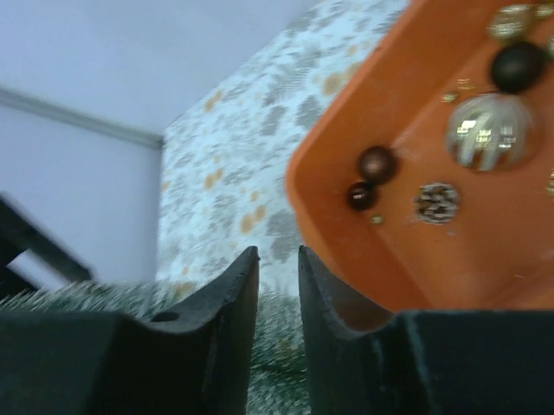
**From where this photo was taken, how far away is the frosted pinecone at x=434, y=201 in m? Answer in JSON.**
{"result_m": 0.347}

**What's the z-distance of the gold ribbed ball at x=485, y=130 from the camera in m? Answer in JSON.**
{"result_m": 0.293}

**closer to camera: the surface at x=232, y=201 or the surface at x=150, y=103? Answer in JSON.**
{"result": "surface at x=232, y=201"}

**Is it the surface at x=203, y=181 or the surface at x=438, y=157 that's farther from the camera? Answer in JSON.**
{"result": "surface at x=203, y=181"}

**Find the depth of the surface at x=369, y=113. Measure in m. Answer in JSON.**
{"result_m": 0.395}

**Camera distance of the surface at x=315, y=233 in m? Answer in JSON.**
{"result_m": 0.372}

